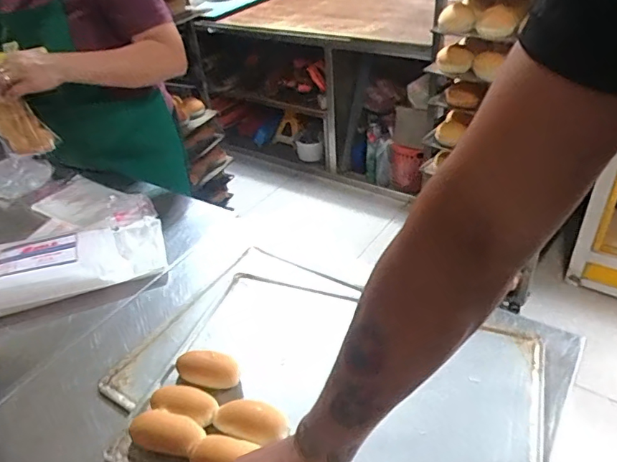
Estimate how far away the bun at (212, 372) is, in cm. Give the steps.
Edge pixels: (175, 366), (240, 374)
Physical size ≈ 8.3 cm
Apparent size = √((240 - 175)² + (374 - 366)²) = 65 px
Focal length ≈ 500 px
Distance from the camera = focal length × physical size / apparent size = 500 × 8.3 / 65 = 63.8 cm
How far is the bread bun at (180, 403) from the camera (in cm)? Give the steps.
Edge pixels: (154, 391), (215, 414)
Physical size ≈ 7.7 cm
Apparent size = √((215 - 154)² + (414 - 391)²) = 65 px
Distance from the camera = focal length × physical size / apparent size = 500 × 7.7 / 65 = 59.2 cm
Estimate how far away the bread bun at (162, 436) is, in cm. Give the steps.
Edge pixels: (131, 422), (198, 442)
Physical size ≈ 8.0 cm
Apparent size = √((198 - 131)² + (442 - 422)²) = 70 px
Distance from the camera = focal length × physical size / apparent size = 500 × 8.0 / 70 = 57.1 cm
